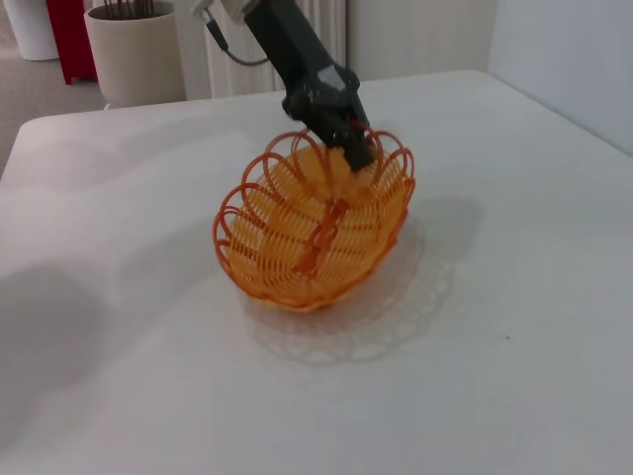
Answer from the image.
the surface at (538, 411) distance to camera (cm) ... 32.3
the basket located at (317, 229) depth from viewpoint (cm) ... 43.8
the beige pot located at (134, 49) distance to camera (cm) ... 203.6
the surface at (106, 32) z distance from camera (cm) ... 200.7
distance between the beige pot located at (134, 49) and the basket located at (317, 229) (cm) ... 183.0
the surface at (88, 296) camera depth (cm) ... 41.9
true distance the surface at (538, 411) to the surface at (57, 137) (cm) ... 57.1
